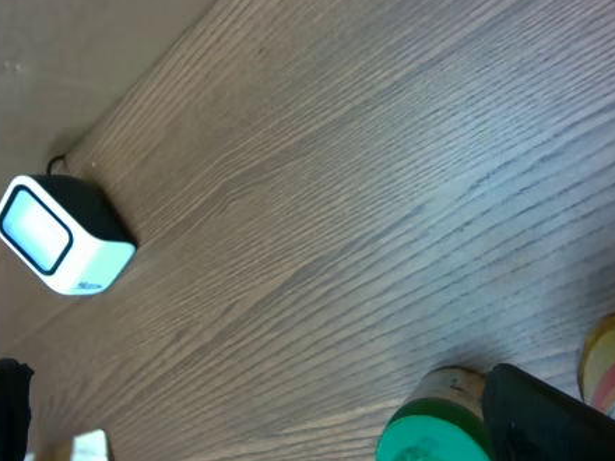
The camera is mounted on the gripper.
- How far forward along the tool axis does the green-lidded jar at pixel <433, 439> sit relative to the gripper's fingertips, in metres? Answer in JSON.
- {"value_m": 0.101}
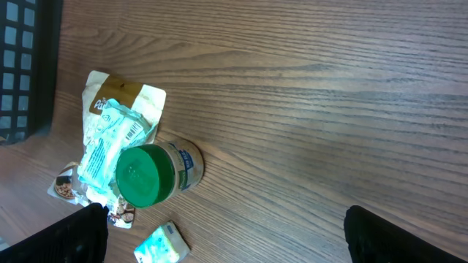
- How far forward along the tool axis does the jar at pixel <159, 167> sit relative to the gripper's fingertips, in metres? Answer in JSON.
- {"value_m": 0.131}
